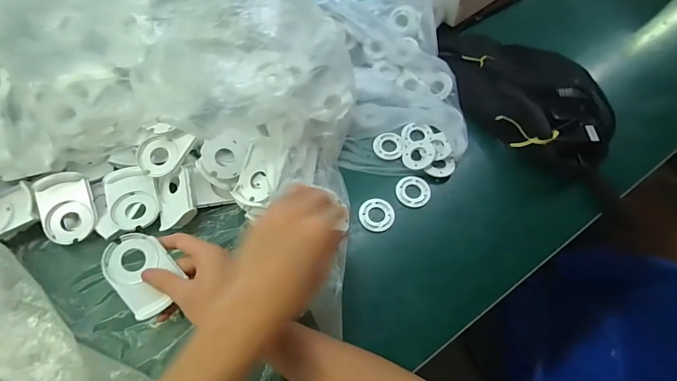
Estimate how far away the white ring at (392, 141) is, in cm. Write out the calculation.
Edge pixels: (372, 146), (404, 146)
Physical size: about 4.5 cm
Size in the image = 404 - 372 = 32 px
Focal length: about 330 px
Depth = focal length * physical size / size in the image = 330 * 4.5 / 32 = 46.4 cm
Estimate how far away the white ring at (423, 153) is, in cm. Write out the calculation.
Edge pixels: (402, 155), (435, 155)
Physical size: about 4.5 cm
Size in the image = 435 - 402 = 33 px
Depth = focal length * physical size / size in the image = 330 * 4.5 / 33 = 45.0 cm
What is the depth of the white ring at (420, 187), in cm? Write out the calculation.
Edge pixels: (395, 192), (430, 192)
Physical size: about 4.7 cm
Size in the image = 430 - 395 = 35 px
Depth = focal length * physical size / size in the image = 330 * 4.7 / 35 = 44.3 cm
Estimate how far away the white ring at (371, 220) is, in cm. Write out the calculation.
Edge pixels: (358, 215), (395, 215)
Physical size: about 4.7 cm
Size in the image = 395 - 358 = 37 px
Depth = focal length * physical size / size in the image = 330 * 4.7 / 37 = 41.9 cm
